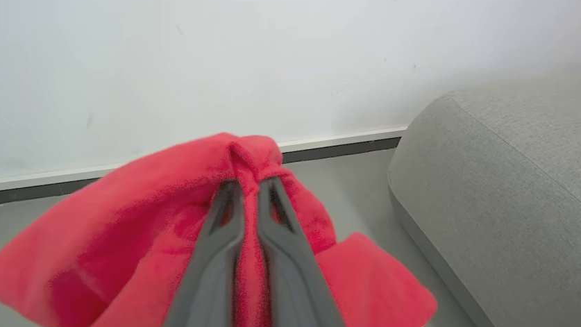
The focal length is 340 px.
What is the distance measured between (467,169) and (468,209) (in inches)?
2.47

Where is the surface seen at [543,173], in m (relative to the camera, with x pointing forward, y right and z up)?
(0.501, 0.341, -0.014)

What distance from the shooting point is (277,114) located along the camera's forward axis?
32.45 inches

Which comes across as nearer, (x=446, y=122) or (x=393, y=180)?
(x=446, y=122)

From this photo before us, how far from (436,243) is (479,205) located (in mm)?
130

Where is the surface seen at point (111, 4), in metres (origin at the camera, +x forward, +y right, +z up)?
(0.543, -0.308, 0.277)

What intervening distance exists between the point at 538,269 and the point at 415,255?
0.29 meters

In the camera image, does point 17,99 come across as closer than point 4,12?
No

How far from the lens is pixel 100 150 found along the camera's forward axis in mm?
712

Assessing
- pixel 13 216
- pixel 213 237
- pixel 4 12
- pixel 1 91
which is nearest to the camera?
pixel 213 237

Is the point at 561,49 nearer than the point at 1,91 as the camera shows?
No

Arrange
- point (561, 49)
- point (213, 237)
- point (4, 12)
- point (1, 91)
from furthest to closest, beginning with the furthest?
1. point (561, 49)
2. point (1, 91)
3. point (4, 12)
4. point (213, 237)

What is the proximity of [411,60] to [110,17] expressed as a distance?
679mm

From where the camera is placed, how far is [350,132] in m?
0.95

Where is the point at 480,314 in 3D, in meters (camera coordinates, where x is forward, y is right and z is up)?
(0.603, 0.312, -0.250)

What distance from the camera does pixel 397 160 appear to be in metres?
0.73

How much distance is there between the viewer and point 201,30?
0.63m

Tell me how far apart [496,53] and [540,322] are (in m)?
0.70

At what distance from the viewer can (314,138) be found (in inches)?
36.18

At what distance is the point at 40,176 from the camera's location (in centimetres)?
68.9

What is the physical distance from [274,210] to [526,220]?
0.53 meters

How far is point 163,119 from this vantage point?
28.42 inches

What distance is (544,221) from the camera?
1.587 ft
